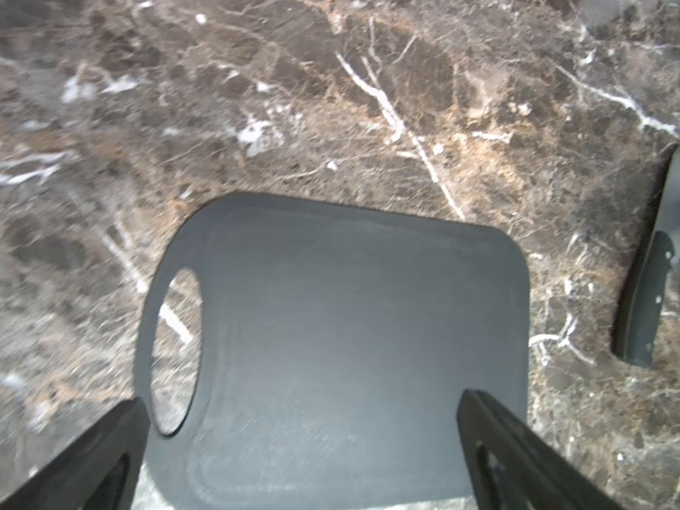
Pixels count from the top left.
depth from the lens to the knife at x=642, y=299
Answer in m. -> 0.296m
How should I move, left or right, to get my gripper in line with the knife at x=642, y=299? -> right
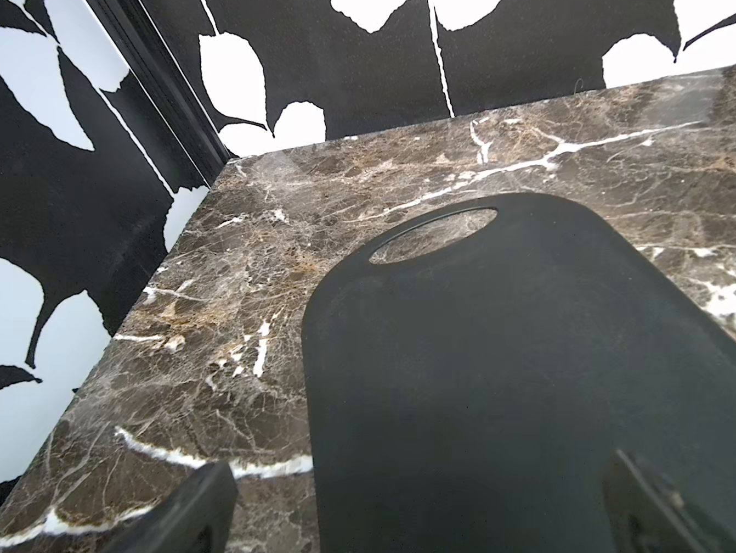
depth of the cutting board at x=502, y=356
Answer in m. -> 0.199m
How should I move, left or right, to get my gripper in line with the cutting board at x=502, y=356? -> right
